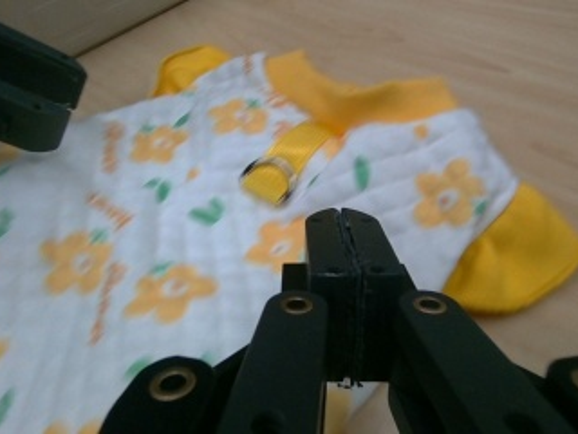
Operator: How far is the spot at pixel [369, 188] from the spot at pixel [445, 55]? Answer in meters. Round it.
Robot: 0.14
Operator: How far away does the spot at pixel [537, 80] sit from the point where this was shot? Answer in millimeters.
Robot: 214
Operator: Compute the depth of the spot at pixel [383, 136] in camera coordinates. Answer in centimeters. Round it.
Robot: 16
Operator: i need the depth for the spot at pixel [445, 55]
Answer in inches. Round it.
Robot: 9
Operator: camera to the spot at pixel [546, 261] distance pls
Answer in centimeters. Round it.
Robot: 14
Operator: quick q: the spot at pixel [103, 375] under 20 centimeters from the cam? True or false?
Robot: true
